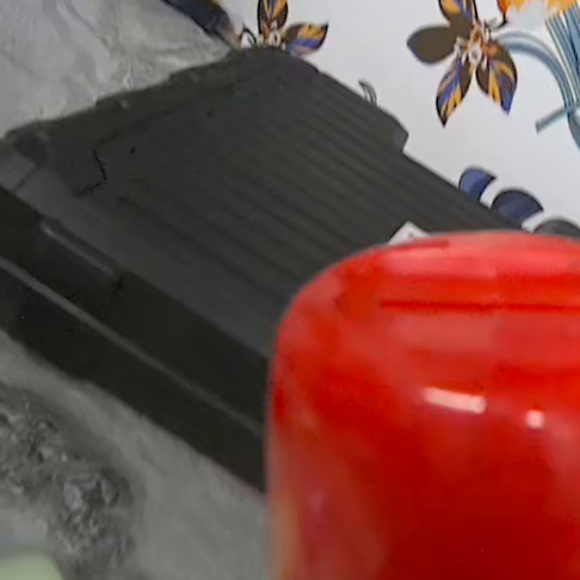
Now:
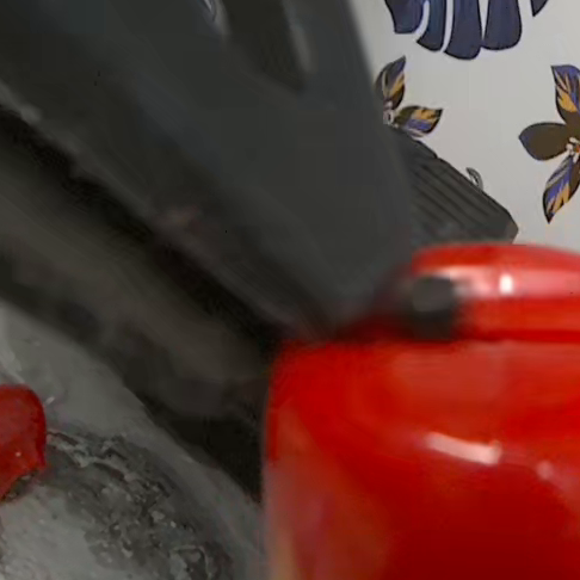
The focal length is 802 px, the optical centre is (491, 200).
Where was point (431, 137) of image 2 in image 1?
[319, 55]
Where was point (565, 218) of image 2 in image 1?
[459, 120]
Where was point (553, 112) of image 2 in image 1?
[437, 15]
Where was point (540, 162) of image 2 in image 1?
[429, 67]
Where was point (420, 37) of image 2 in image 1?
out of view
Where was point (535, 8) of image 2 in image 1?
out of view
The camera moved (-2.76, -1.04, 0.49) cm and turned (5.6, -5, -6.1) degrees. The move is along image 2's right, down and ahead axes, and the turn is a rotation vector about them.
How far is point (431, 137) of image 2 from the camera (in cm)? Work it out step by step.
Match in image 1: (319, 55)
Lens distortion: small, but non-square pixels can throw off triangulation
Estimated depth: about 78.7 cm
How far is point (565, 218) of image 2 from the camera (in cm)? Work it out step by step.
Match in image 1: (459, 120)
Lens distortion: small
Corrected for the turn = (459, 120) rotated by (-5.6, 5, 6.1) degrees = (533, 199)
Disparity in x = 533 - 565 = -32 px
Pixels from centre = 533 - 491 = 42 px
Depth = (focal length * move right - pixels from centre * move ahead) / disparity = (802 * (-2.76) - 42 * 0.49) / (-32) = (-2213.52 - 20.58) / (-32) = -2234.1 / (-32) = 69.8 cm
